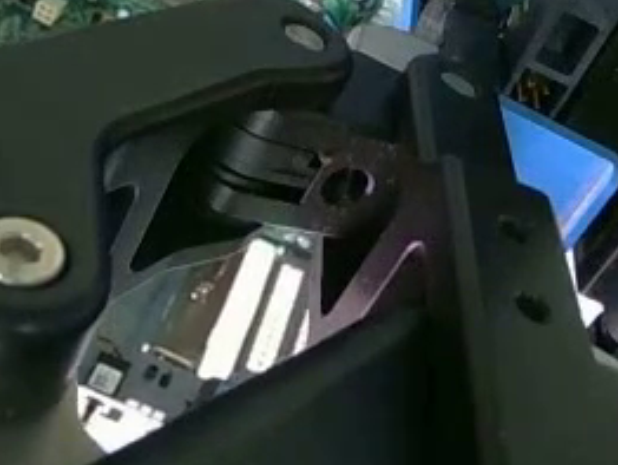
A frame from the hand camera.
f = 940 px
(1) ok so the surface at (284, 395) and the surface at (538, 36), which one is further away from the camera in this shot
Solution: the surface at (538, 36)
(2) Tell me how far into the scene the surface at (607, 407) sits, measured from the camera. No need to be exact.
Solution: about 3in
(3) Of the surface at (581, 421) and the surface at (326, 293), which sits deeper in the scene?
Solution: the surface at (326, 293)
